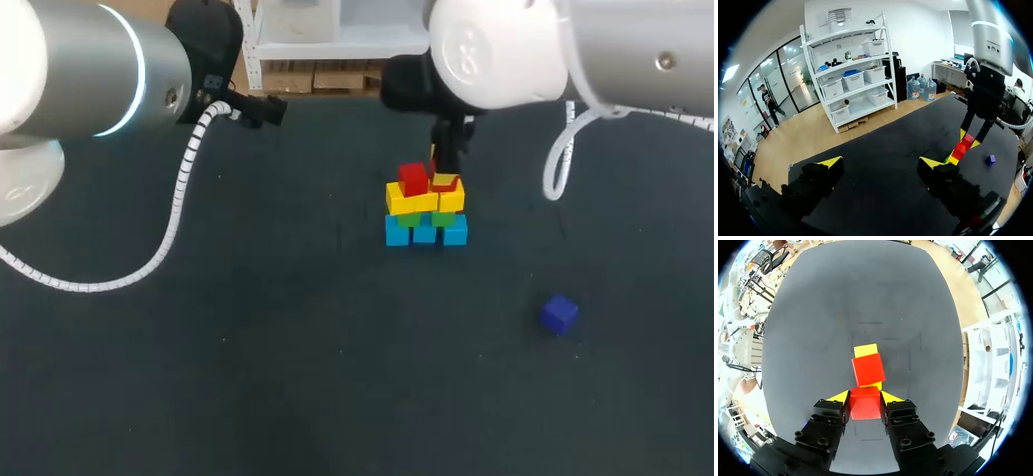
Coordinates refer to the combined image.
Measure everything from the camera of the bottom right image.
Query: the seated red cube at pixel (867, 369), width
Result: 0.030 meters
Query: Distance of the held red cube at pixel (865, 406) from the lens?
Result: 0.094 meters
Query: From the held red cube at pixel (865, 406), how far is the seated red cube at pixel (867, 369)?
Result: 0.039 meters
